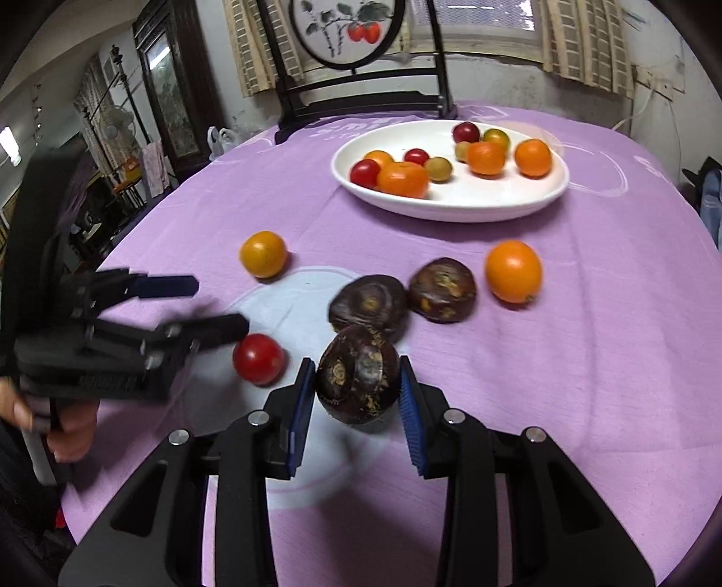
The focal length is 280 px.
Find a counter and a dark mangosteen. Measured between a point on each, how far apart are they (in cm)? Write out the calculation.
Counter: at (587, 361), depth ≈ 11.7 cm
Dark mangosteen: at (357, 379), depth ≈ 10.4 cm
Difference in the image plane ≈ 13.4 cm
Depth difference = 11.7 - 10.4 = 1.3 cm
Straight-line distance = √(difference in the image plane² + depth difference²) = √(13.4² + 1.3²) = 13.5 cm
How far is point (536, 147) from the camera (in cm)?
21.6
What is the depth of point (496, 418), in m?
0.115
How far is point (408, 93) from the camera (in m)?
0.406
